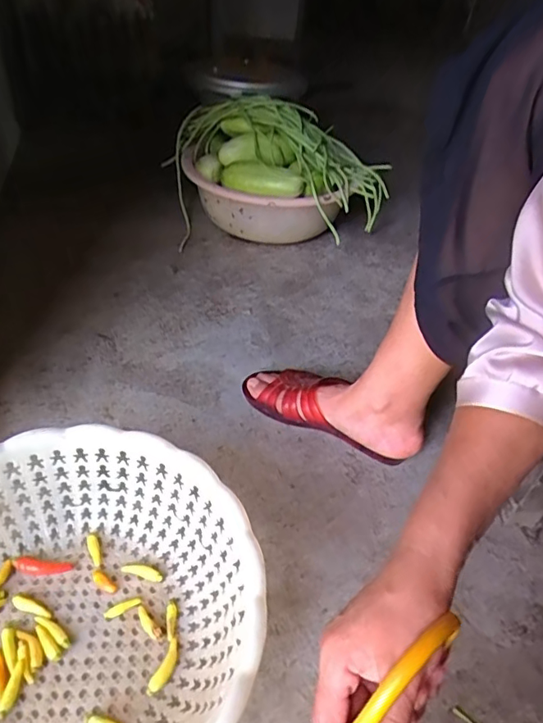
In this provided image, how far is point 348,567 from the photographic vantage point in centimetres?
58.0

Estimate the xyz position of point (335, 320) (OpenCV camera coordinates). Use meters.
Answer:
(0.113, -0.072, 0.939)

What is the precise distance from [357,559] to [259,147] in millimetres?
830

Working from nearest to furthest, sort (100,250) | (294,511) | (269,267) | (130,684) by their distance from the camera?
(130,684) → (294,511) → (269,267) → (100,250)

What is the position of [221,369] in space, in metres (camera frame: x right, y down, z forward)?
(-0.076, 0.012, 0.802)

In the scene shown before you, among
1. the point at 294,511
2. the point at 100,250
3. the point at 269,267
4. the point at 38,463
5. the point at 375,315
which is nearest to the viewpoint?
the point at 38,463

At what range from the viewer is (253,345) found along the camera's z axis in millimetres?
855

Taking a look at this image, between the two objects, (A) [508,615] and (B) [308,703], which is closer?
(B) [308,703]

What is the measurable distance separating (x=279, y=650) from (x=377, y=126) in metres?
1.68

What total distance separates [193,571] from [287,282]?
0.61 m

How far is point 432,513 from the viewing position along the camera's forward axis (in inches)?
13.87

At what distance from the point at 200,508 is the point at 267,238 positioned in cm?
72.9

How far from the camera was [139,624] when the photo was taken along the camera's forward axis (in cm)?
51.2

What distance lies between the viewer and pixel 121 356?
803 mm

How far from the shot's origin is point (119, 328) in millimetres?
862

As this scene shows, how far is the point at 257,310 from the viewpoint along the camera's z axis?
93.4 cm

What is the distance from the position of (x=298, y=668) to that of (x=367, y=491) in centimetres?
22.8

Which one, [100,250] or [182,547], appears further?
[100,250]

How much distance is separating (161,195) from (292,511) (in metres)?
0.98

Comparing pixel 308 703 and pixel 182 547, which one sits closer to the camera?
pixel 308 703

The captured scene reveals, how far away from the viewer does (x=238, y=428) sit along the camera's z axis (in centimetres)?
71.9

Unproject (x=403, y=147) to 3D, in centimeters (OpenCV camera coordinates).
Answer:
(44.9, -72.9, 179.5)

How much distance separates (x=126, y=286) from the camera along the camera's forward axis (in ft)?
3.17
